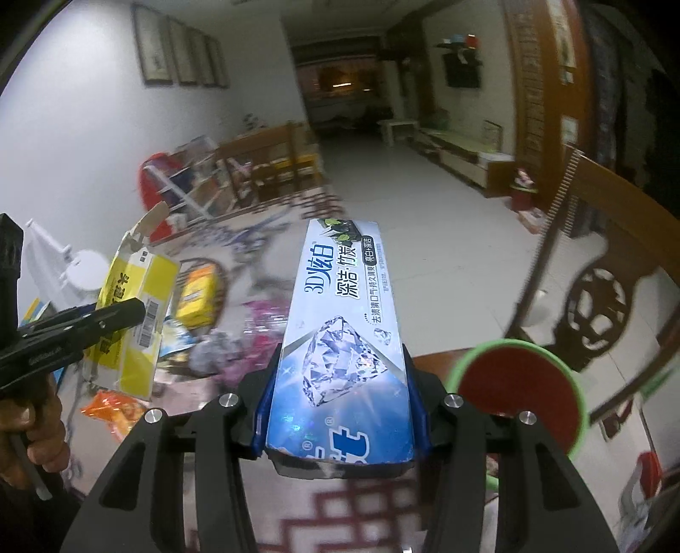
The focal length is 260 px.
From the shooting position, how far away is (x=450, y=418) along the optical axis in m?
0.068

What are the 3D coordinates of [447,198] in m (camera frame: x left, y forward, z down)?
(-1.013, 2.225, -0.832)

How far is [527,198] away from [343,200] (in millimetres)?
1744

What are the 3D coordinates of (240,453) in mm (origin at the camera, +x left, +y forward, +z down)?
(31, 64, 51)

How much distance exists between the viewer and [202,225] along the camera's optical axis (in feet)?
2.561

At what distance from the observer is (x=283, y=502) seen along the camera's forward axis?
19.1 cm

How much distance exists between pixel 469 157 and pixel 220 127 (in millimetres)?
2571

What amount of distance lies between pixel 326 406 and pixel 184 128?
2.098m

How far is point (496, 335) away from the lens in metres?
1.098

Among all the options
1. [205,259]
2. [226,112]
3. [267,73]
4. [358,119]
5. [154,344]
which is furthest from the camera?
[358,119]

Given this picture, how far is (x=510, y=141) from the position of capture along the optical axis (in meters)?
1.890

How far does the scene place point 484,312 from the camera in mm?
1221

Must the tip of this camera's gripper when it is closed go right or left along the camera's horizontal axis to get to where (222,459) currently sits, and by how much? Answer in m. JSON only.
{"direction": "left", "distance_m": 0.031}

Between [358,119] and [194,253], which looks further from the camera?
[358,119]

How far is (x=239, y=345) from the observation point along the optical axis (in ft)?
1.017

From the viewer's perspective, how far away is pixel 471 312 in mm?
1238

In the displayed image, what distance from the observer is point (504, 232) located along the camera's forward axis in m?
1.696

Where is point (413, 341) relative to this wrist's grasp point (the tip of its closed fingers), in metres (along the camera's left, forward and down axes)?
(-0.344, 1.050, 0.222)

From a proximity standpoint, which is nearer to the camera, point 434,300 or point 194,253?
point 194,253

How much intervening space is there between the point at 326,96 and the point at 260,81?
208.2cm

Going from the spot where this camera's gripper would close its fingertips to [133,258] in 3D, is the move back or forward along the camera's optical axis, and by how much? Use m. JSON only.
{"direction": "forward", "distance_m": 0.028}

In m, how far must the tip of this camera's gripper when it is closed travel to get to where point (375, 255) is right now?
0.059

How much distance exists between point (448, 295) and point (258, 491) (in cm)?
134.8

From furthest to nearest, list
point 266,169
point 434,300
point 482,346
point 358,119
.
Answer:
1. point 358,119
2. point 434,300
3. point 266,169
4. point 482,346

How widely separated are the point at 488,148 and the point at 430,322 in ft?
7.318

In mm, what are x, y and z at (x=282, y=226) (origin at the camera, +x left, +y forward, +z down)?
(143, 628, -150)

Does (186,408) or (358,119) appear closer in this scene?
(186,408)
